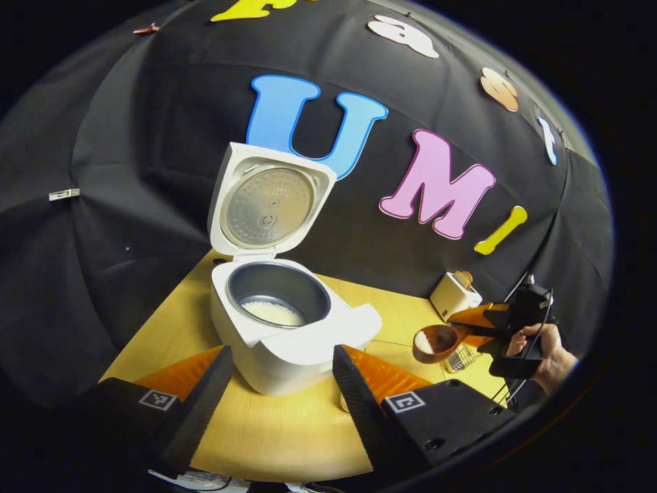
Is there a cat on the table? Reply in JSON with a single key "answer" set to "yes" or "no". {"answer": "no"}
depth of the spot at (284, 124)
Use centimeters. 43.5 cm
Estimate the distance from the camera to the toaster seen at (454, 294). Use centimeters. 76.4 cm
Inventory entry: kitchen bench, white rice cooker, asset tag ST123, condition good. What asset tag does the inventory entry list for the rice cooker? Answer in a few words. Asset tag ST123
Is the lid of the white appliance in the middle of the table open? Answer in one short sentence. Yes, its lid is open.
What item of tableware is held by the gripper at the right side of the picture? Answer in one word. Bowl
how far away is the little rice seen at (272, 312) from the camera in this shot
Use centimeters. 46.7 cm
